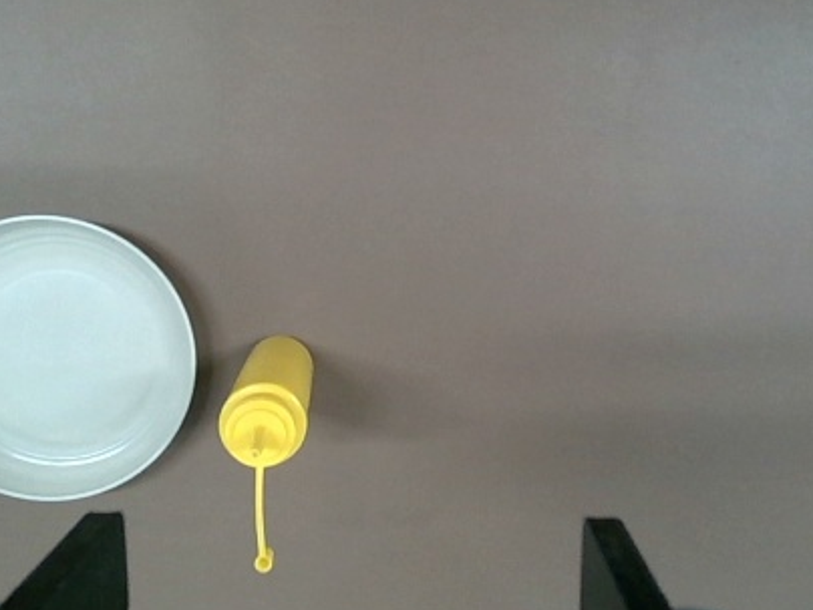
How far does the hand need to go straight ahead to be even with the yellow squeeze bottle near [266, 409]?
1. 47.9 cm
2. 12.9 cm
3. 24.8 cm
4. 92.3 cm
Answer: 3. 24.8 cm
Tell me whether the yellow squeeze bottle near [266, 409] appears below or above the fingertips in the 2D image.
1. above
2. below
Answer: 1. above
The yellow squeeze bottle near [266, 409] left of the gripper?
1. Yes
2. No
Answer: 1. Yes
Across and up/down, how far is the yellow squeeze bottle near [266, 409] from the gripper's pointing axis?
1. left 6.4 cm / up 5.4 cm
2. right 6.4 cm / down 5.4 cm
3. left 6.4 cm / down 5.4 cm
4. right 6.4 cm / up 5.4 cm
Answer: 3. left 6.4 cm / down 5.4 cm
